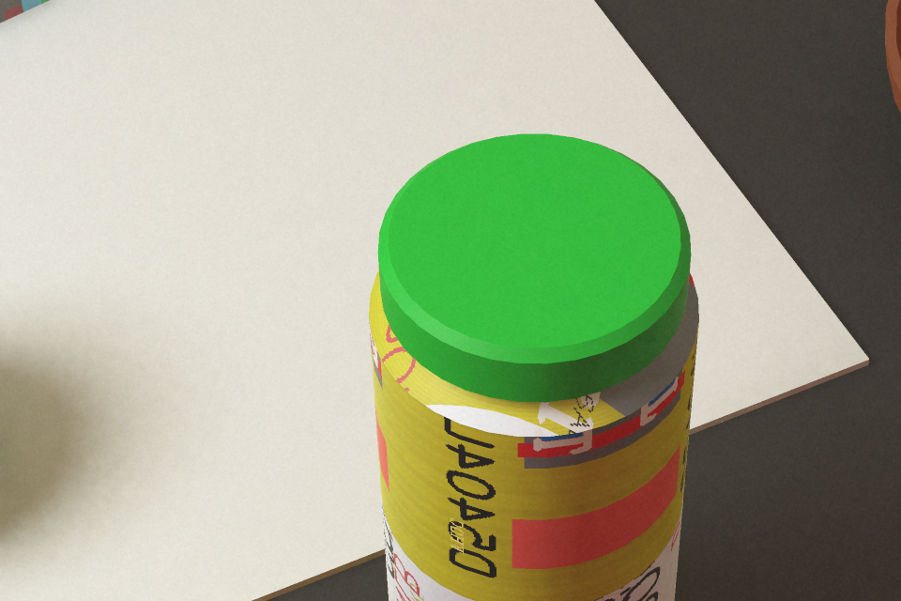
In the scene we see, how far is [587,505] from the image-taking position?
0.456 meters

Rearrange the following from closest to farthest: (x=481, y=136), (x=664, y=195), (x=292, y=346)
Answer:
(x=664, y=195)
(x=292, y=346)
(x=481, y=136)

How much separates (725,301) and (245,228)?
13.3 centimetres

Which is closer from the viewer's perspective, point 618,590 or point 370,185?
point 618,590

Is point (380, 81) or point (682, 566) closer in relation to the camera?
point (682, 566)

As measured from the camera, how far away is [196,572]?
57.9 cm

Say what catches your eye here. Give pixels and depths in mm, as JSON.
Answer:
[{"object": "jar", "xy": [533, 376], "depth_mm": 429}]

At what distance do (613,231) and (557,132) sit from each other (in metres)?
0.235

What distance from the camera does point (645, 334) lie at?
17.00 inches

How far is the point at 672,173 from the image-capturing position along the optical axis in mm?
666

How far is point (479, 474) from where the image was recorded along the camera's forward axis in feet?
1.476

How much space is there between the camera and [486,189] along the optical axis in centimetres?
45.2

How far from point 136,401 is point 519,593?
6.75 inches

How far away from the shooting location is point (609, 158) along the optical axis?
45.7cm

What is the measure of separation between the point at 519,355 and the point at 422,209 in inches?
1.56

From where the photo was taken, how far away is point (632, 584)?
1.594 ft

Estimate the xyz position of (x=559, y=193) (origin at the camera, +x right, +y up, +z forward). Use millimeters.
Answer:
(21, 20, 451)

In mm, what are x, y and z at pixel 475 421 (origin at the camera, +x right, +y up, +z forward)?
(5, -22, 439)
